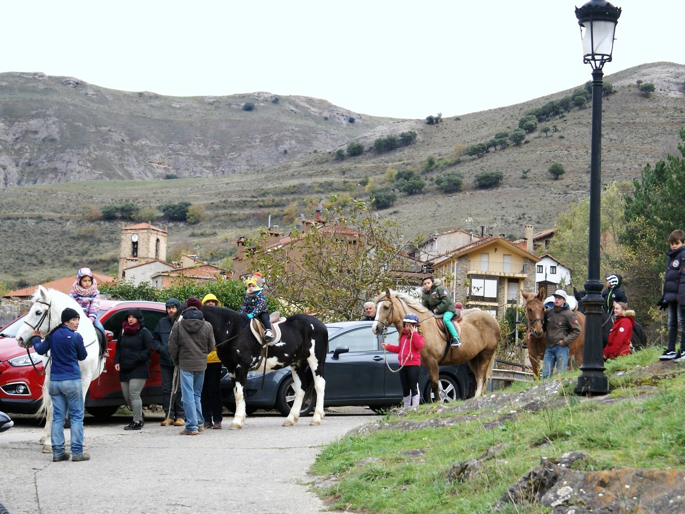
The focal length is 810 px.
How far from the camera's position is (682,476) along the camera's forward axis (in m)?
5.19

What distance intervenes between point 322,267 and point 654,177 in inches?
1030

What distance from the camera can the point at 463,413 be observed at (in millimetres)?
10482

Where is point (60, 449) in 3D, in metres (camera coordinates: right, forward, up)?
(-3.59, 10.35, -2.45)

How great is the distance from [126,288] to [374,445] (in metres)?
29.3

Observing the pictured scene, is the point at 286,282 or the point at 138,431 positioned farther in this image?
the point at 286,282

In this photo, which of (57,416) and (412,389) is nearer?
(57,416)

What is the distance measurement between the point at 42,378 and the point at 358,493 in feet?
27.3

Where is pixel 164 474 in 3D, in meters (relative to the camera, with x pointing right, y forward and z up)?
(-2.05, 9.37, -2.50)

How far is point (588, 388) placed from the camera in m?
8.96

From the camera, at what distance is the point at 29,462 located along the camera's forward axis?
10237 mm

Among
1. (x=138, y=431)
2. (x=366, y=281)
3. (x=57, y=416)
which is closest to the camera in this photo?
(x=57, y=416)

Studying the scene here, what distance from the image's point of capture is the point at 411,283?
3026 cm

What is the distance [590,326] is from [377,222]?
64.4ft

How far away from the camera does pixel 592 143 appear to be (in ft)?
33.5

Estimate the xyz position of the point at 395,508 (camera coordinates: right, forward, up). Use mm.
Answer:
(445, 6833, -2115)

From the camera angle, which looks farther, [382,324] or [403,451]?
[382,324]

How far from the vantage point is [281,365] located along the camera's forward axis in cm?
1495

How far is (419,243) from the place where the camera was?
33573 mm

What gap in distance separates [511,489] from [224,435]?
326 inches

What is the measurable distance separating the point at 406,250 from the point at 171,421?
49.2 metres

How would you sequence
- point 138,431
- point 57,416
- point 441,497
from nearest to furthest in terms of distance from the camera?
point 441,497, point 57,416, point 138,431

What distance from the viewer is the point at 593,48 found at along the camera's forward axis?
10385mm
